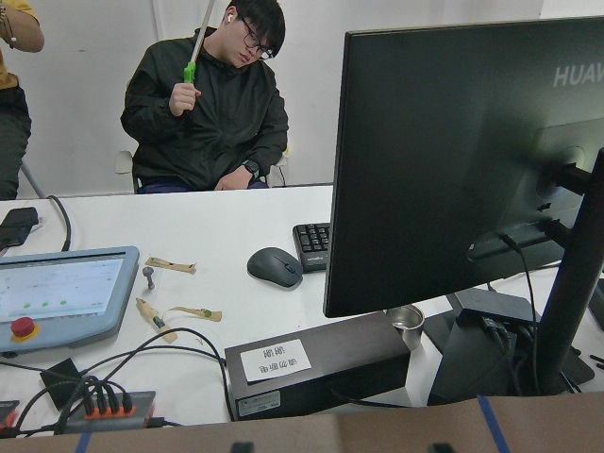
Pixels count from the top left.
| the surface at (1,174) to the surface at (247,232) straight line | 0.73 m |
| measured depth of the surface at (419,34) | 0.34 m |
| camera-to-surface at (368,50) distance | 0.34 m |
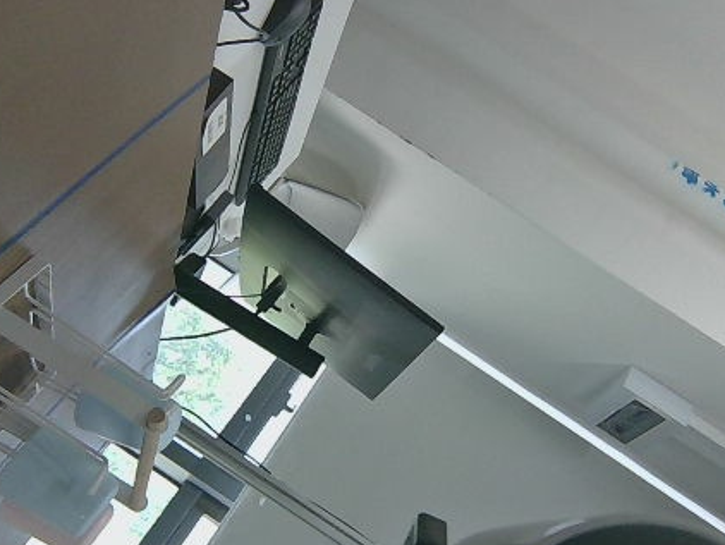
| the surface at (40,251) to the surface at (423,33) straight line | 2.09 m |
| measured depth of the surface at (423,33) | 2.57 m |
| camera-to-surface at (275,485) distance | 1.38 m |
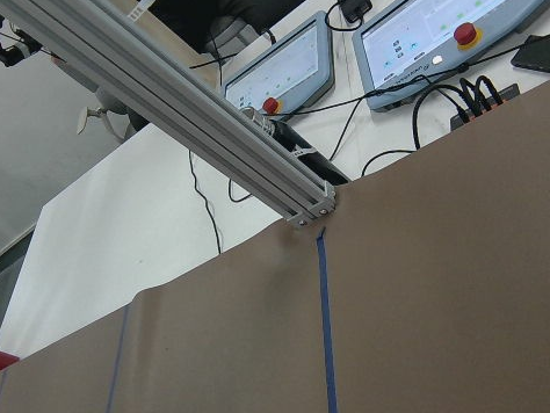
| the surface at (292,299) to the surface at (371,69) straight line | 0.43 m |
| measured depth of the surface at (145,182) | 1.33 m |
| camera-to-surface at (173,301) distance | 0.80 m |
